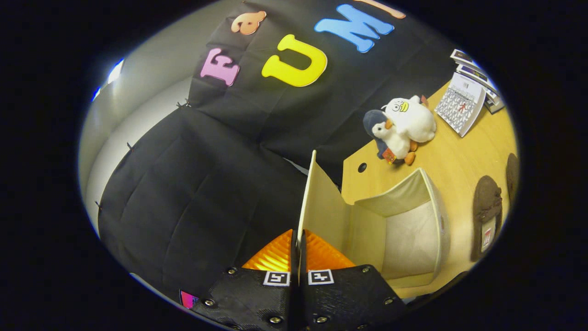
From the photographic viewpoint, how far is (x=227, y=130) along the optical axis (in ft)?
3.027

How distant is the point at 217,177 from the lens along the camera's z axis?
30.05 inches

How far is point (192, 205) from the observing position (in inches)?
24.51

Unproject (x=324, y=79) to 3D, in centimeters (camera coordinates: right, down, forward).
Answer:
(12.6, -50.9, 59.6)

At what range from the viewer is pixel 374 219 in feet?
1.077

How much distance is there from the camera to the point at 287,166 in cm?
102.3

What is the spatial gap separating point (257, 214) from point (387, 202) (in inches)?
26.66

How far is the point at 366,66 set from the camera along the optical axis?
472 millimetres

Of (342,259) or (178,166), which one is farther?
(178,166)

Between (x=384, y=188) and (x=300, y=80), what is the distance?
0.689 m

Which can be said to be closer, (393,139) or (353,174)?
(393,139)

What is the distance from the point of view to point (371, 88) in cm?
55.8

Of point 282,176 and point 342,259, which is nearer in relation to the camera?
point 342,259

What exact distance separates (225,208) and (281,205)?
33.3cm

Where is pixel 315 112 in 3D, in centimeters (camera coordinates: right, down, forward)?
(9.3, -36.3, 75.6)

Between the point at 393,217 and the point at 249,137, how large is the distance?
3.227 ft

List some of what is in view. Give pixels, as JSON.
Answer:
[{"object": "cream storage box", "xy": [435, 197]}, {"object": "wooden table", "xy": [459, 158]}, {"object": "desk calendar", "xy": [461, 105]}]

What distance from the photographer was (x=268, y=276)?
0.061 metres
